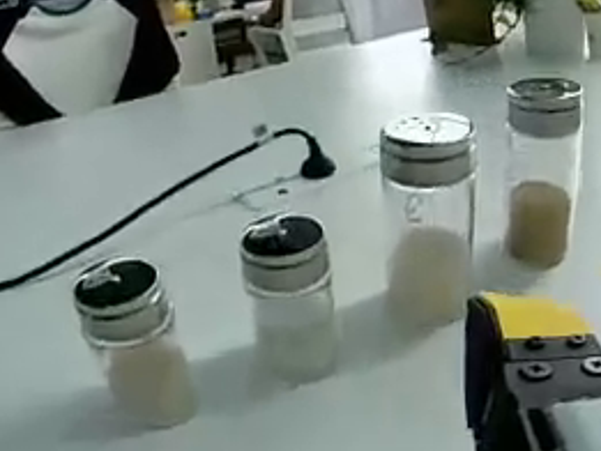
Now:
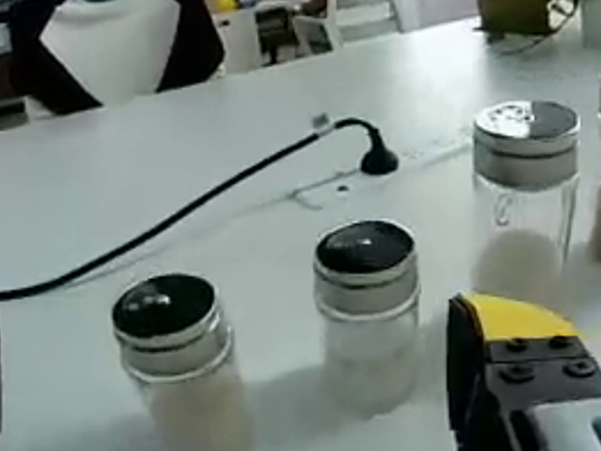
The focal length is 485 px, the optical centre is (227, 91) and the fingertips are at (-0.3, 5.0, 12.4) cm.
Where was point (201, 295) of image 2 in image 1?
[145, 275]
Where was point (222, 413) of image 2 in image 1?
[168, 381]
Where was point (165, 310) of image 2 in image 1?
[117, 286]
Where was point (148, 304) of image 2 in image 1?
[103, 283]
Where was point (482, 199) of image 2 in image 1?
[392, 198]
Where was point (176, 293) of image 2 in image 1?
[125, 274]
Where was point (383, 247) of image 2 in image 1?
[298, 236]
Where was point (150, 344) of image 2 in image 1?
[105, 313]
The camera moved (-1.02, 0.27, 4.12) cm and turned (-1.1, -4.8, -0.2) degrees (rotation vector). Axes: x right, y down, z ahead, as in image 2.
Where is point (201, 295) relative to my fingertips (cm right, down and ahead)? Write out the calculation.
In image 1: (145, 275)
Lens distortion: large, but it mostly cancels out here
Without the rotation = (145, 275) rotated by (1.1, 4.8, 0.2) degrees = (186, 262)
Parallax in y = 262 - 295 = -33 px
Pixels from centre = 262 - 91 = 171 px
Depth = (focal length * move down - pixels from centre * move ahead) / parallax = (485 * 0.27 - 171 * 4.12) / (-33) = (130.95 - 704.52) / (-33) = -573.57 / (-33) = 17.4 cm
Right of the camera: about -1.0 cm
Down from the camera: about 7.8 cm
Offset = (right, down, depth) - fingertips = (-1.0, 7.8, 17.4) - (-0.3, 5.0, 12.4) = (-0.7, 2.8, 5.0) cm
Between the fingers? no
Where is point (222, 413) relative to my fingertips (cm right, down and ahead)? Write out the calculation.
In image 1: (168, 381)
Lens distortion: too large to triangulate
Estimated depth: about 16.6 cm
Right of the camera: about -0.2 cm
Down from the camera: about 13.1 cm
Offset = (right, down, depth) - fingertips = (-0.2, 13.1, 16.6) - (-0.3, 5.0, 12.4) = (0.1, 8.1, 4.2) cm
Between the fingers? no
